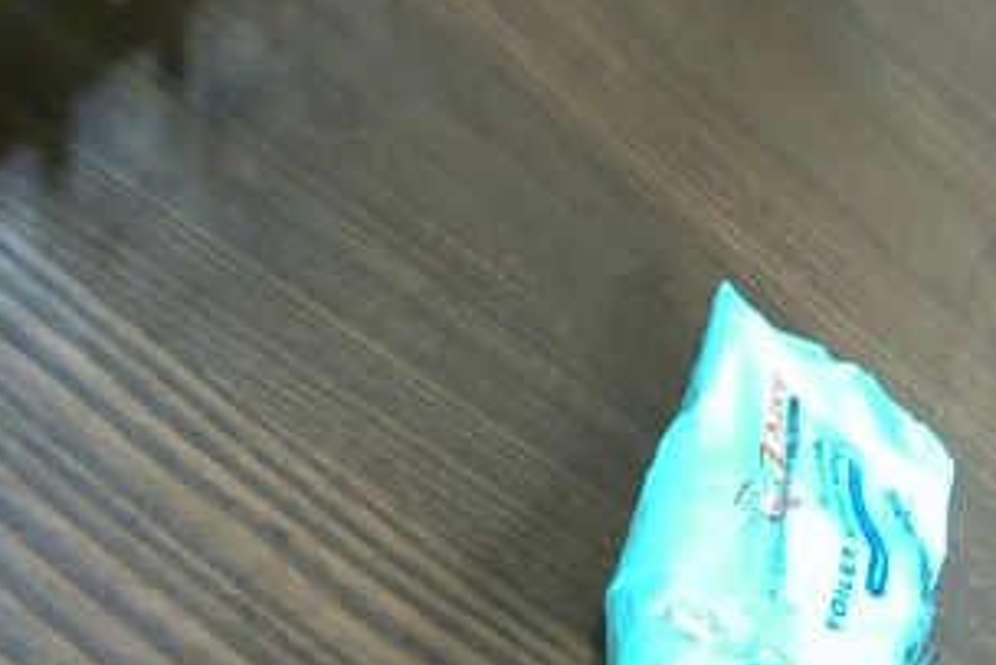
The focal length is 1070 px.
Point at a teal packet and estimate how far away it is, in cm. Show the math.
Position in the image: (768, 601)
Edges: (634, 525), (929, 624)
Span in pixels = sqrt((929 - 634)^2 + (624 - 525)^2) = 311 px
Actual span ≈ 6.5 cm
Depth = focal length * actual span / span in pixels = 1070 * 6.5 / 311 = 22.4 cm
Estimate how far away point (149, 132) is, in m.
0.22
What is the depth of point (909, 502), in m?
0.25
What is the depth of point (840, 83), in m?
0.36
